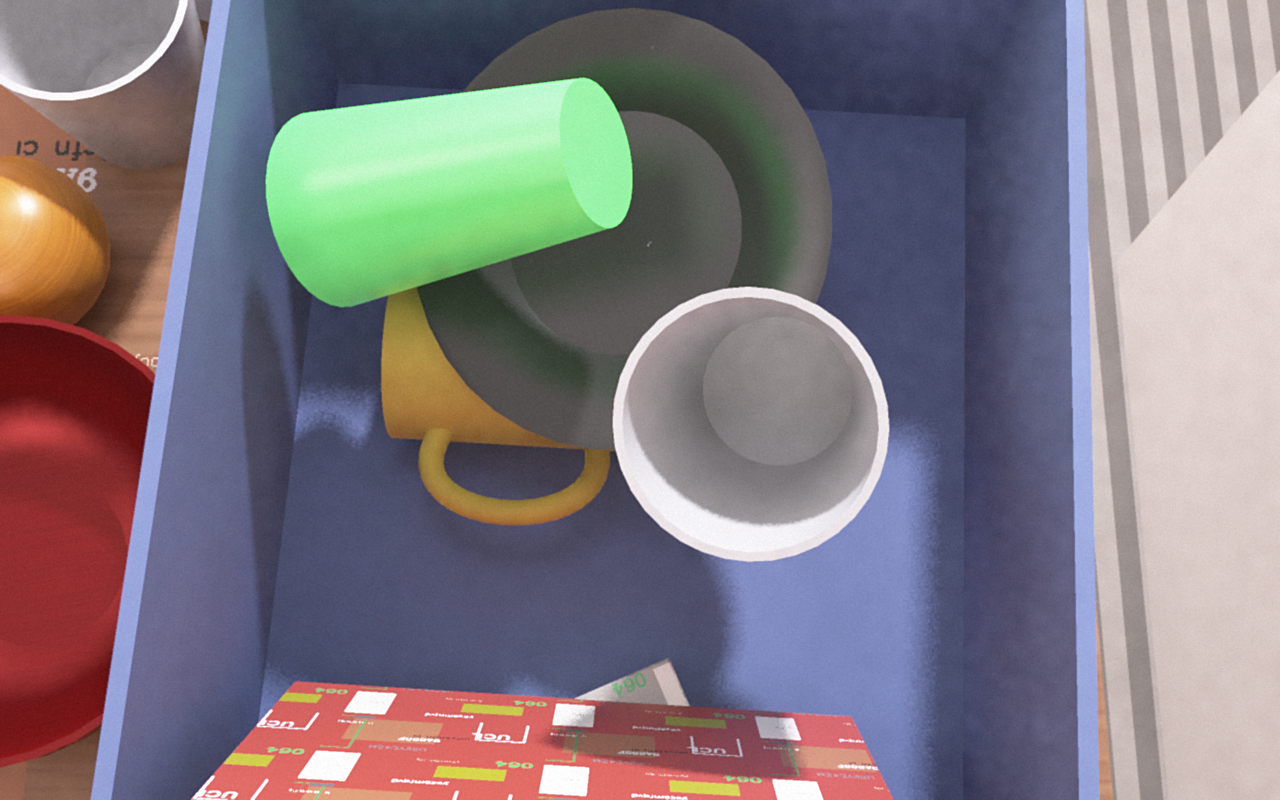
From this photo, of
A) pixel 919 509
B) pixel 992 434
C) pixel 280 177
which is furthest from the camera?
pixel 919 509

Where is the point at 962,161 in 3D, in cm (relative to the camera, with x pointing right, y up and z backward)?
(14.6, 10.8, -69.2)

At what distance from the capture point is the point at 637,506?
64.9cm

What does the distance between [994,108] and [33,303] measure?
40.3 centimetres

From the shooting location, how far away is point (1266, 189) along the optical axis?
46.61 inches

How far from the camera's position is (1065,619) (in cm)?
48.2

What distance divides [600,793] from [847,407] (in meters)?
0.160

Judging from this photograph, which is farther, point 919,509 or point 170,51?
point 919,509

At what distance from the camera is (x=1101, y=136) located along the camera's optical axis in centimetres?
158.8

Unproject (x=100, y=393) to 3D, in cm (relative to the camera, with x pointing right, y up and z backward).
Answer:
(-22.5, 0.3, -63.6)

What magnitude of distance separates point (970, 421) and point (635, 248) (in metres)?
0.170

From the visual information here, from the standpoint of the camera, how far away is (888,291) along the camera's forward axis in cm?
67.5

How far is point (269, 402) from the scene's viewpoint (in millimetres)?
611

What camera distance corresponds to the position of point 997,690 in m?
0.568

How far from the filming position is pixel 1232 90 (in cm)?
160.3

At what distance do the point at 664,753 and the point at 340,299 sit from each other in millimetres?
200

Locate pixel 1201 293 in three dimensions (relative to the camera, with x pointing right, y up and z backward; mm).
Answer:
(486, 92, -1320)

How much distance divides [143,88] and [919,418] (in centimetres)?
35.0

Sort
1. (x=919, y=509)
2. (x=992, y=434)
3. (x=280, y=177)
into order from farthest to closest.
(x=919, y=509), (x=992, y=434), (x=280, y=177)

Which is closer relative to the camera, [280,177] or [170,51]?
[280,177]

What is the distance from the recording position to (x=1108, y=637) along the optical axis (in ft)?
4.752

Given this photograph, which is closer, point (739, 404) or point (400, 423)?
point (739, 404)

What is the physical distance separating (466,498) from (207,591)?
0.107 m
